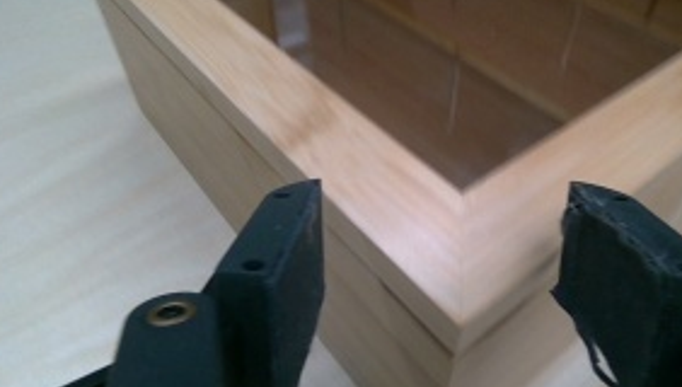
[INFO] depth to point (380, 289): 11.1 centimetres
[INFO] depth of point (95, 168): 26.5 centimetres
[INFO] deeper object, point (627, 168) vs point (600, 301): point (627, 168)
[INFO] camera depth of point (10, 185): 26.0 centimetres
